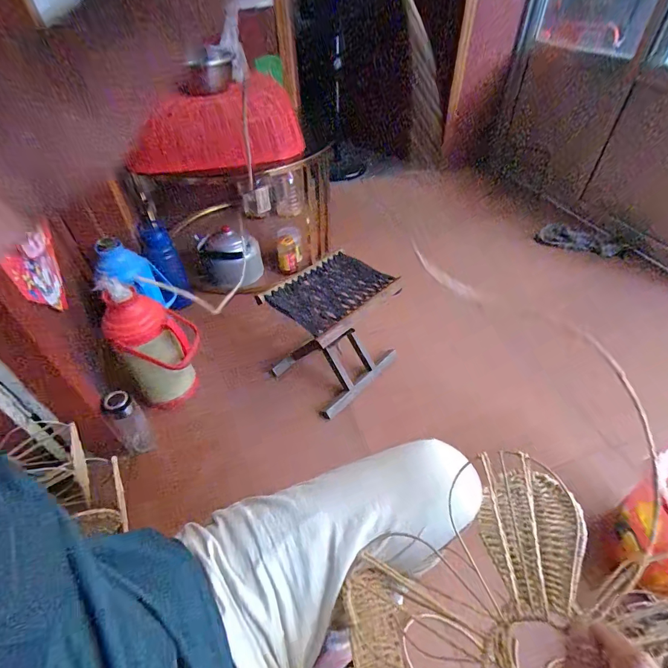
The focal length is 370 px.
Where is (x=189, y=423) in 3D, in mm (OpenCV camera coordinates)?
(-426, 264, 1088)

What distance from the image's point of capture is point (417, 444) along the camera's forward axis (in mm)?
477

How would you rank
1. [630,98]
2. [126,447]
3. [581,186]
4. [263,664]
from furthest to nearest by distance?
[581,186] → [630,98] → [126,447] → [263,664]

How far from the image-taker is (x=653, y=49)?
51.60 inches

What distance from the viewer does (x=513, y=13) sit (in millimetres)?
1799

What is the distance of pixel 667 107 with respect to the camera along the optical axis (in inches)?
53.02

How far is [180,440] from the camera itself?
1.068 m

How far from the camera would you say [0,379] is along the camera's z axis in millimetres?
703

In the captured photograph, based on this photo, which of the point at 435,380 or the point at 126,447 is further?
the point at 435,380

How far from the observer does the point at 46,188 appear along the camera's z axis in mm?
962

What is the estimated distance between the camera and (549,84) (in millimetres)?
1595

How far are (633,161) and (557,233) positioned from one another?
0.361 m

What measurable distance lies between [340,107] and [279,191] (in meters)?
0.578

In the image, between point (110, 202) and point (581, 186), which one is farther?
point (581, 186)

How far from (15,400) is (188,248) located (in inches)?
30.97

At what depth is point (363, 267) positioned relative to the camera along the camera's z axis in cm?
102.2

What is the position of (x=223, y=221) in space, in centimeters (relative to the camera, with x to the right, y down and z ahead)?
(-55.6, -56.8, 186.1)

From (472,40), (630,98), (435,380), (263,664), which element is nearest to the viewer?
(263,664)

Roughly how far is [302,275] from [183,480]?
0.678 meters

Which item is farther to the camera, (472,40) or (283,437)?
(472,40)

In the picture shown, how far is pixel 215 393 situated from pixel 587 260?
157.0cm

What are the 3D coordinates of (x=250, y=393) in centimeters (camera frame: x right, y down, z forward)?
(-26.4, 18.8, 116.4)

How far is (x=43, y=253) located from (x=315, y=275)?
2.134ft
